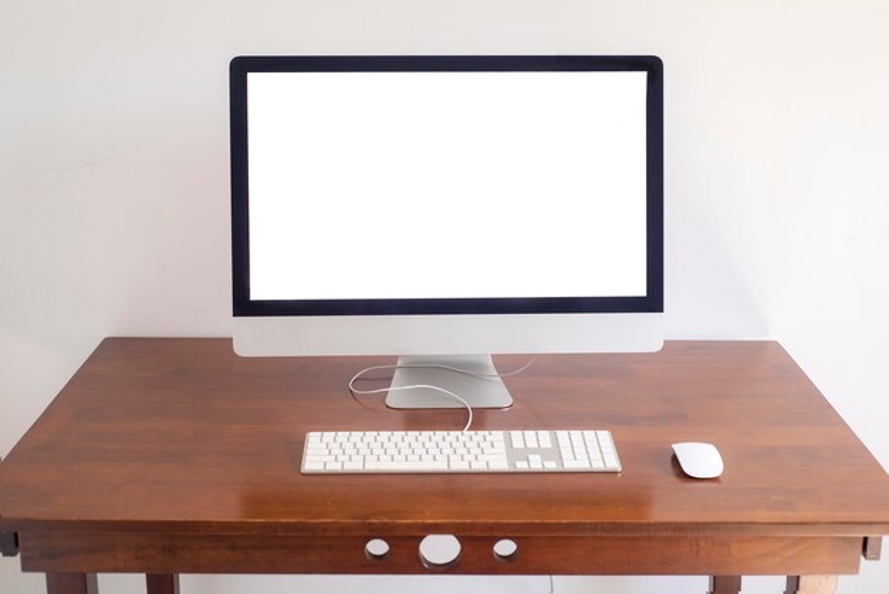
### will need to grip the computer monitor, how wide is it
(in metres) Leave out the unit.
0.63

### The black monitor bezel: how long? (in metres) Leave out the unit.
0.62

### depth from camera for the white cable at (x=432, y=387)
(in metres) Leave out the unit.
2.50

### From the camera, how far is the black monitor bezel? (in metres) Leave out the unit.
2.40

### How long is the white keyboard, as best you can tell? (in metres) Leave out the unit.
0.44

